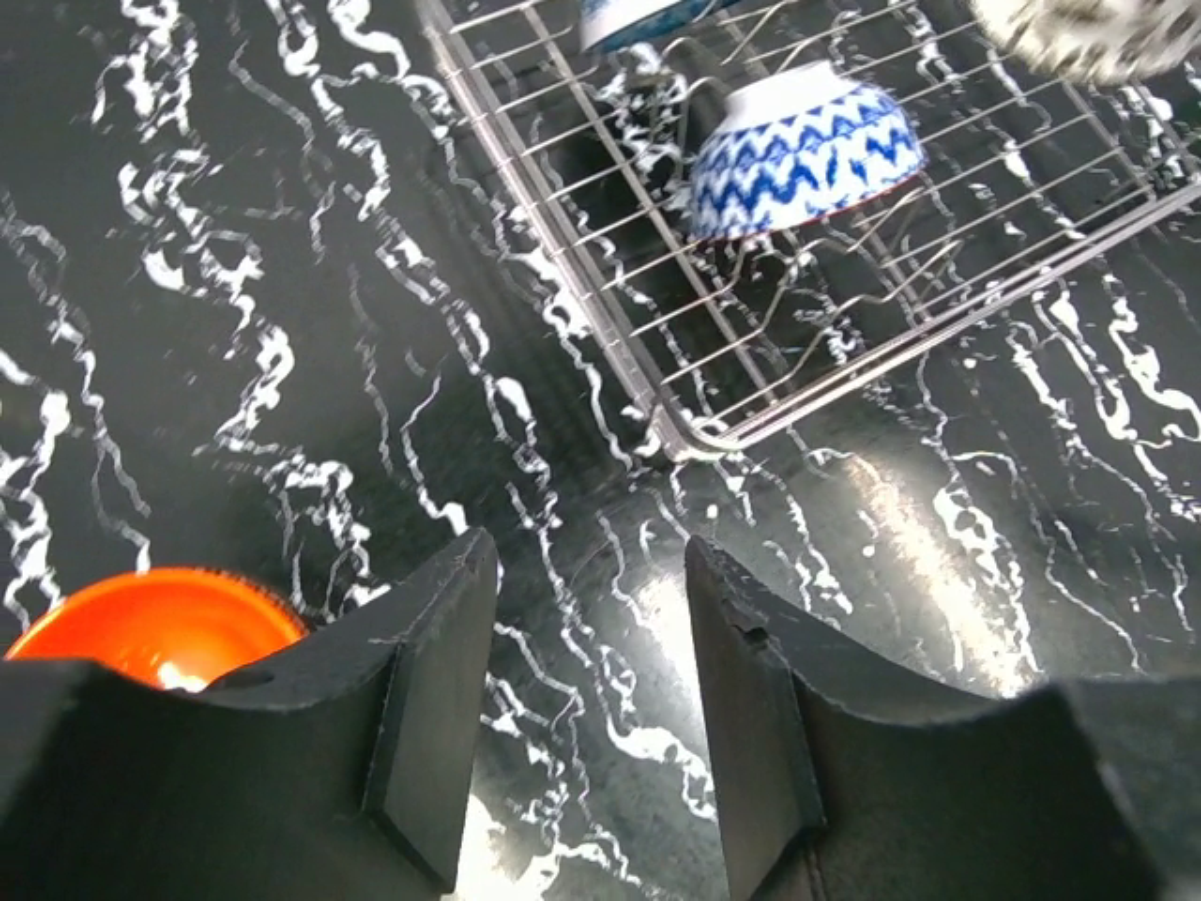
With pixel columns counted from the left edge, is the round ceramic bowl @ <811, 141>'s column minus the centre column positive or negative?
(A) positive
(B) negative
A
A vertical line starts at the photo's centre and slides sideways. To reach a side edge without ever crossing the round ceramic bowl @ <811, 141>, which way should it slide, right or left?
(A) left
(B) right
A
